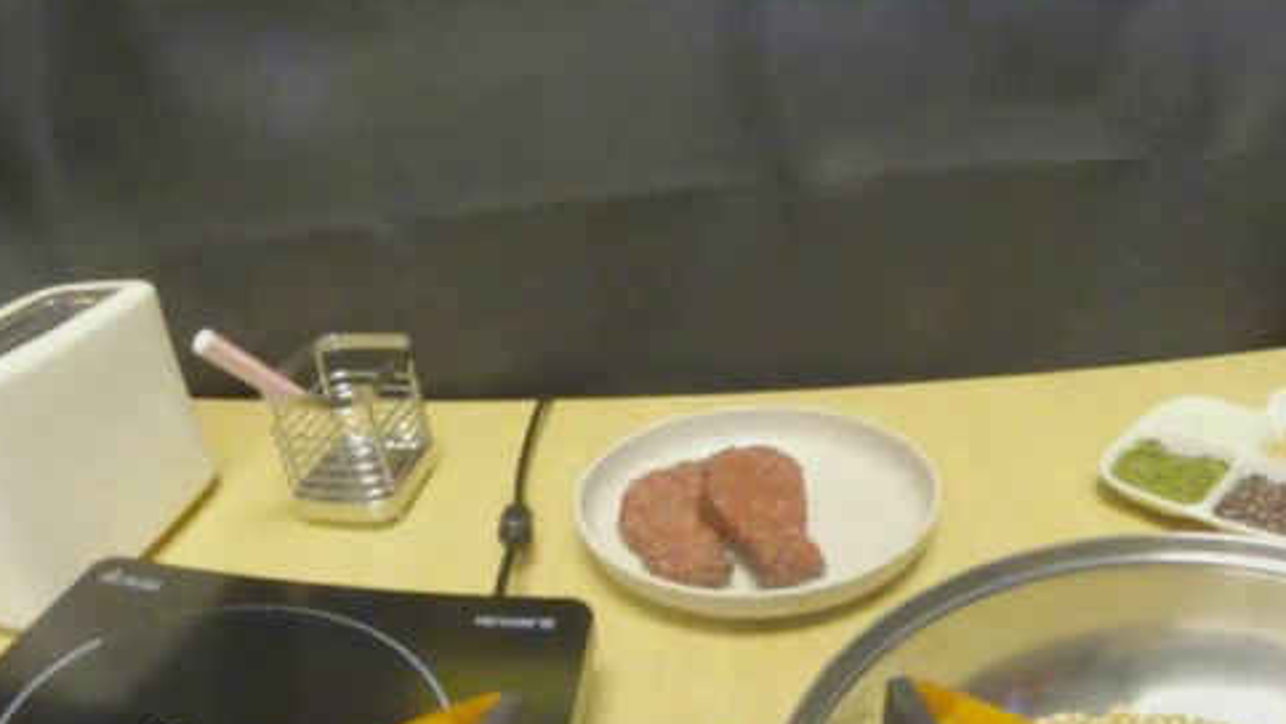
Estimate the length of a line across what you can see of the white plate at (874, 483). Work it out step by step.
Physical size ~ 21.7 cm
Edge pixels: (576, 513), (933, 513)
Size in pixels = 933 - 576 = 357 px
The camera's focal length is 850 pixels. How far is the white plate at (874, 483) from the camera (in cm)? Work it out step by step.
Depth = focal length * physical size / size in pixels = 850 * 21.7 / 357 = 51.7 cm
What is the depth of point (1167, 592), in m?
0.30
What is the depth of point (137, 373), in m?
0.47
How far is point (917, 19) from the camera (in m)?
0.64
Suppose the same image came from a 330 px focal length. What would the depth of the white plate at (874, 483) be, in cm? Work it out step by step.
Depth = focal length * physical size / size in pixels = 330 * 21.7 / 357 = 20.1 cm
